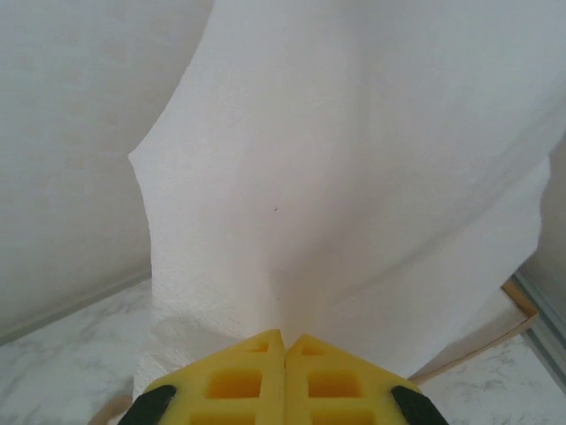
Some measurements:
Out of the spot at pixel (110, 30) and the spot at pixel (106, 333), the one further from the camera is the spot at pixel (106, 333).
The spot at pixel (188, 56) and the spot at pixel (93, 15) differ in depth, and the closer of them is the spot at pixel (93, 15).
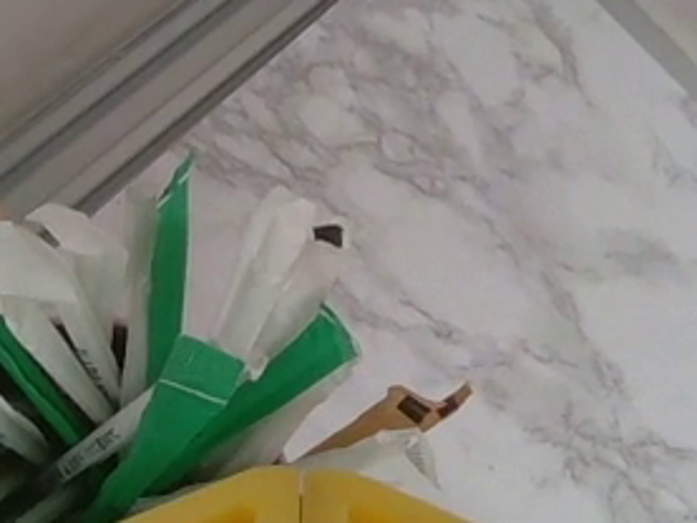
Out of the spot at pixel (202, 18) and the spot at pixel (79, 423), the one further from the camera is the spot at pixel (202, 18).
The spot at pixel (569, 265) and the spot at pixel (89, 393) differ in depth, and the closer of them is the spot at pixel (89, 393).
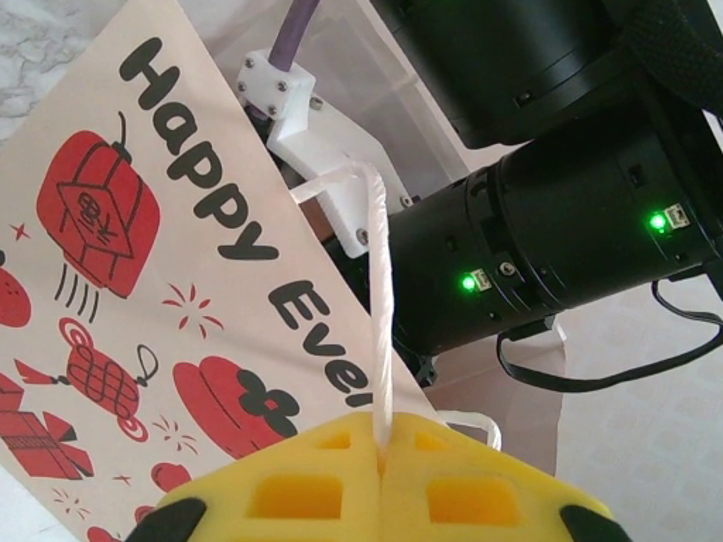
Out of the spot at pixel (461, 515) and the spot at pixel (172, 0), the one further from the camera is the spot at pixel (172, 0).
